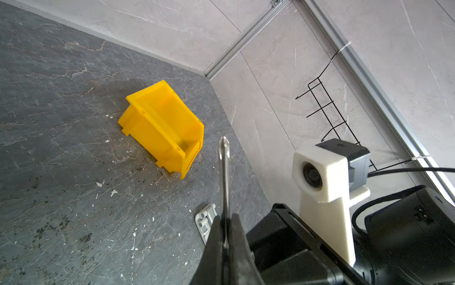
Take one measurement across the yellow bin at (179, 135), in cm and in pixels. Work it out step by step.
Real size ≈ 12.9 cm
Opposite edges: (145, 148), (185, 105)
Size in the image = √((185 − 145)² + (148 − 105)²) = 59 px
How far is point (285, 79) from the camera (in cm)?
63.6
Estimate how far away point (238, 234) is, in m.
0.08
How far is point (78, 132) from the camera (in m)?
0.27
